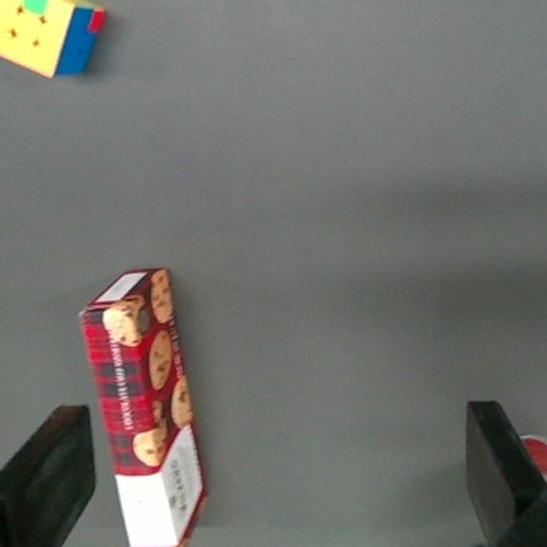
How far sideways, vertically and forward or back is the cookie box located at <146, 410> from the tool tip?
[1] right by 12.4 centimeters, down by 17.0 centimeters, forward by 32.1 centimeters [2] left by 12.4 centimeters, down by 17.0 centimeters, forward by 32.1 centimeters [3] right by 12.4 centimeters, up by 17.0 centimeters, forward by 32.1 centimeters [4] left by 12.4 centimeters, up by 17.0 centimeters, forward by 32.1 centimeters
2
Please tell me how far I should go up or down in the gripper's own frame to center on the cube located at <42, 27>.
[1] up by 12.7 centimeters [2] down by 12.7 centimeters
1
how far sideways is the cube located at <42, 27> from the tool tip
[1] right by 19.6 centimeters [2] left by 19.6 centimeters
2
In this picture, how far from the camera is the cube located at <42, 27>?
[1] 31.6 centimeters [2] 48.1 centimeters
2
